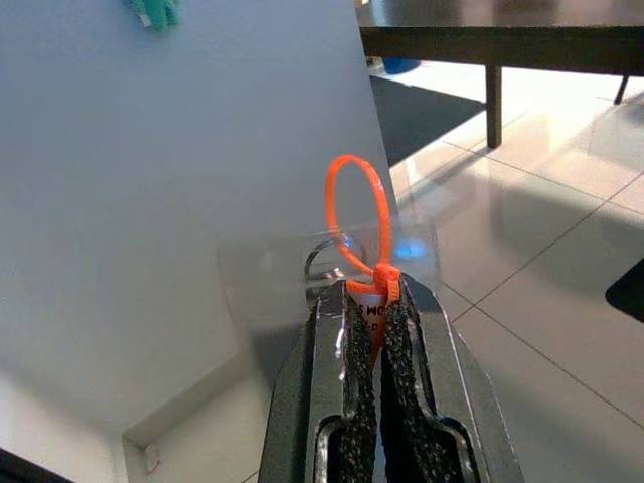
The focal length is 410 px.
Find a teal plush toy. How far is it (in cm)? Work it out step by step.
Pixel: (157, 14)
Opposite edges: (139, 16), (177, 16)
Span in the image = 177 − 139 = 38 px
Physical span ≈ 4.9 cm
Distance = focal length × physical span / span in the image = 410 × 4.9 / 38 = 52.9 cm
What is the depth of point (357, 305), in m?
0.096
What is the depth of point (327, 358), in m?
0.074
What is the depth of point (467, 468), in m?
0.060
